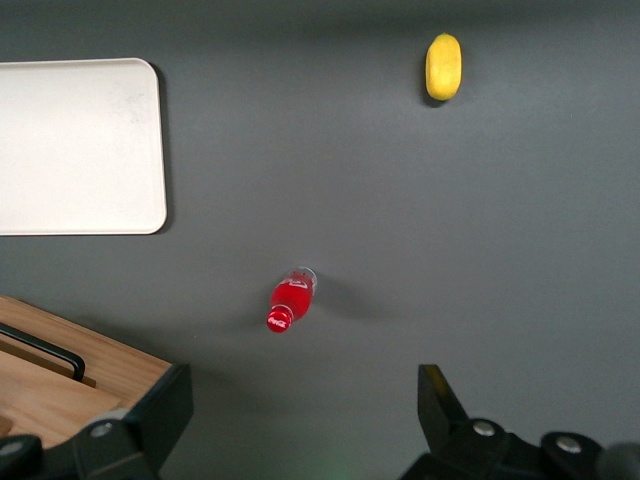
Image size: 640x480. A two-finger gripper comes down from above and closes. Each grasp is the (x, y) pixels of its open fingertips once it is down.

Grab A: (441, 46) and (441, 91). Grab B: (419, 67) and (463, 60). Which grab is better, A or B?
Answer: B

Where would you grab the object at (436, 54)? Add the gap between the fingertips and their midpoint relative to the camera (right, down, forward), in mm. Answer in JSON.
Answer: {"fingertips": [[418, 68], [465, 66]], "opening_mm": 65, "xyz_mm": [164, -243, 538]}

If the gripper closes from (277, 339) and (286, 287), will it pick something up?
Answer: Yes

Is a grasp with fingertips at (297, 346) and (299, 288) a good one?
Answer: No

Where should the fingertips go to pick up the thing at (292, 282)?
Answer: [[256, 295], [311, 329]]

